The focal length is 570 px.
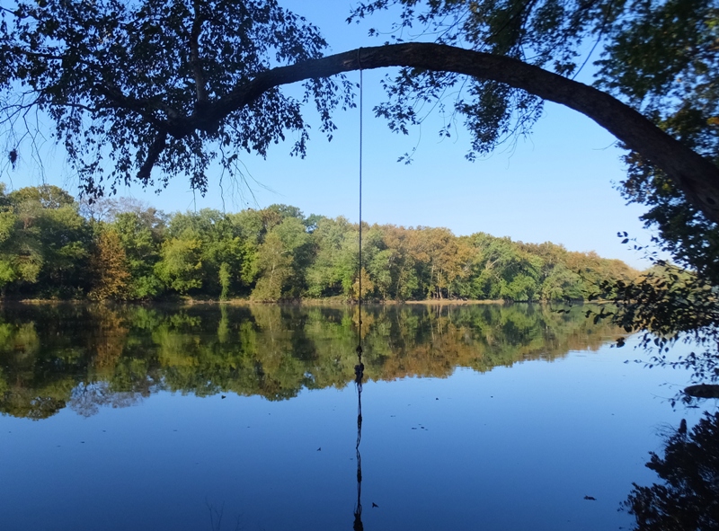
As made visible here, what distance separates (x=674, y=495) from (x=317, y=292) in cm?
4050

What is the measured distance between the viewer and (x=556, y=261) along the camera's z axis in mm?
57719

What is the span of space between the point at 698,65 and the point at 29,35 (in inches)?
198

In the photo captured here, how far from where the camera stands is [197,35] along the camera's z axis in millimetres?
4039

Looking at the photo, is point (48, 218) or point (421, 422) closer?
point (421, 422)

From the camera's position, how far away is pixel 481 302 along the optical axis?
54.3m

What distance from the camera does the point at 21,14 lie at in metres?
3.76

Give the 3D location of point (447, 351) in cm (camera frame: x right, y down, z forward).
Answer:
(208, 205, 1353)

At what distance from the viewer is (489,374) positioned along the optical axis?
409 inches

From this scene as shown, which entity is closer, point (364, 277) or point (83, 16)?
point (83, 16)

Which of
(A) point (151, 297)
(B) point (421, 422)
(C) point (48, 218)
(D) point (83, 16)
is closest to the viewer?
(D) point (83, 16)

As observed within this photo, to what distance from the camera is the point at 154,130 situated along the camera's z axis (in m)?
4.11

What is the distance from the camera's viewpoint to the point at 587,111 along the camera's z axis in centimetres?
280

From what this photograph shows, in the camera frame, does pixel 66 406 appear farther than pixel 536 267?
No

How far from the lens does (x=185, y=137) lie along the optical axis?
4324mm

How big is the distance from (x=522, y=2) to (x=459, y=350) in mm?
10466

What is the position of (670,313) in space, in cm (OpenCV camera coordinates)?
(293, 45, 537)

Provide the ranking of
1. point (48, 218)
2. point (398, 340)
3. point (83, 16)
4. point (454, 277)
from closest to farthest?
point (83, 16), point (398, 340), point (48, 218), point (454, 277)

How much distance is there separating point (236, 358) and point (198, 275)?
32.7 metres

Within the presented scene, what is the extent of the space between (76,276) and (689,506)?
40.0 m

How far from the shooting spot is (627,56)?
4.68 meters

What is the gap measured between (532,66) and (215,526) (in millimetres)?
3454

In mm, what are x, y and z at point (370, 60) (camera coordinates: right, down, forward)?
(64, -1165, 3234)
